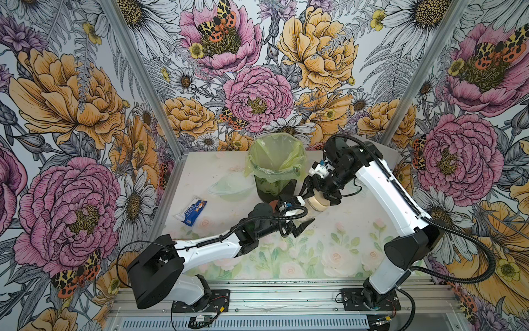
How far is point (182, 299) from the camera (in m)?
0.580
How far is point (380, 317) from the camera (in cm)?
72.7
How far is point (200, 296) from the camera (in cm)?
62.7
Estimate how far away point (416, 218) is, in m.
0.452
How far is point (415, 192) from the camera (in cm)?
97.2
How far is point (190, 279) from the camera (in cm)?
60.2
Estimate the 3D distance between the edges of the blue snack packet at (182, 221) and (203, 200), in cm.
13.0
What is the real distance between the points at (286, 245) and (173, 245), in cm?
53.2
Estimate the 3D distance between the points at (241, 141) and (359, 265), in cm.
85.2
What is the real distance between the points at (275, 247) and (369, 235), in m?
0.417
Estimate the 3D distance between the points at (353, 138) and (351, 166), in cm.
7.3
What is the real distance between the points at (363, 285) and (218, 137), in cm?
97.6
